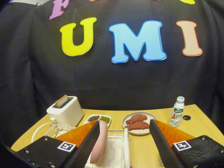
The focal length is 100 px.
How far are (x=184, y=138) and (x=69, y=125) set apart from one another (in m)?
0.579

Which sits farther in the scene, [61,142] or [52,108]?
[52,108]

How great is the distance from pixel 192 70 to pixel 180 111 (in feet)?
1.241

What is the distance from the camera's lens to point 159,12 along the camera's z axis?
47.2 centimetres

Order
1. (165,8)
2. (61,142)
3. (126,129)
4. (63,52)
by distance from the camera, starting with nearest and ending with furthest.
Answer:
(61,142) < (126,129) < (165,8) < (63,52)

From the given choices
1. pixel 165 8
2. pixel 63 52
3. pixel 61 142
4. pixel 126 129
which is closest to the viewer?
pixel 61 142

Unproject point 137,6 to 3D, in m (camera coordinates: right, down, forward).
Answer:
(0.148, -0.607, 0.496)

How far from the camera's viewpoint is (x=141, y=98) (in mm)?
691

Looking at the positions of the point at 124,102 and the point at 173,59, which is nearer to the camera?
the point at 173,59

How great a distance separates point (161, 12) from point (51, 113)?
0.976 meters

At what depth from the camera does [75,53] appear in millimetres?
686

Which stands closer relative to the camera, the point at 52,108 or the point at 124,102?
the point at 52,108

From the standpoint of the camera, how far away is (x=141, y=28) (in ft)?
1.788

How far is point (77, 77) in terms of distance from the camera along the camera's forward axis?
2.430 feet

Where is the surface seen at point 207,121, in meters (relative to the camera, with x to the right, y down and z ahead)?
(0.556, 0.272, 0.367)

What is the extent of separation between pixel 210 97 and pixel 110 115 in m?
0.826

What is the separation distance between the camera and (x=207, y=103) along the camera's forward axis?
57.2 cm

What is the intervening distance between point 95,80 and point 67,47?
0.363m

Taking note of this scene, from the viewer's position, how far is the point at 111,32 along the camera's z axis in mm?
601

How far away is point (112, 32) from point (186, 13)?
58.7 cm

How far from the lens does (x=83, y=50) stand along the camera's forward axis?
669mm

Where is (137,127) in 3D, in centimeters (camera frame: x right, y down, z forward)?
(12.6, 26.5, 47.9)

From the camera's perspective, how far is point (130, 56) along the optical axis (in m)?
0.622
